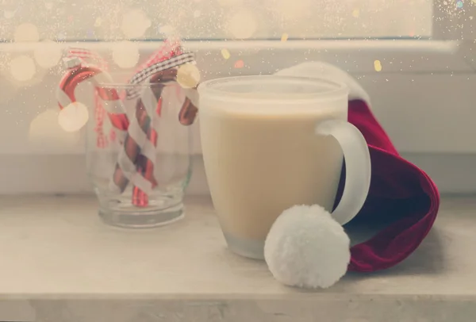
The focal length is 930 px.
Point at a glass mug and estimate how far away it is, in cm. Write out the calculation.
Position in the image: (278, 153)
Opposite edges: (205, 166), (362, 137)
Size in pixels = sqrt((362 - 205)^2 + (166 - 137)^2) = 160 px
True size ≈ 10.3 cm
Distance from the camera = focal length * true size / size in pixels = 930 * 10.3 / 160 = 59.9 cm
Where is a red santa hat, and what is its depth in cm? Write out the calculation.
Position in the image: (381, 201)
Opposite edges: (328, 285), (368, 95)
Size in pixels = sqrt((368 - 328)^2 + (285 - 95)^2) = 194 px
True size ≈ 13.6 cm
Distance from the camera = focal length * true size / size in pixels = 930 * 13.6 / 194 = 65.2 cm
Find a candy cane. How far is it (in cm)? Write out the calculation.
Position in the image: (112, 111)
Opposite edges: (71, 59), (143, 181)
Size in pixels = sqrt((143 - 71)^2 + (181 - 59)^2) = 142 px
True size ≈ 10.6 cm
Distance from the camera = focal length * true size / size in pixels = 930 * 10.6 / 142 = 69.4 cm
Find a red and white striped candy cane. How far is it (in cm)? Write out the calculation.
Position in the image: (143, 124)
Opposite edges: (132, 202), (166, 40)
Size in pixels = sqrt((166 - 132)^2 + (202 - 40)^2) = 166 px
True size ≈ 12.4 cm
Distance from the camera = focal length * true size / size in pixels = 930 * 12.4 / 166 = 69.5 cm
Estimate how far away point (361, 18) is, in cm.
79.1
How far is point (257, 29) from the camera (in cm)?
79.5
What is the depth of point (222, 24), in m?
0.794
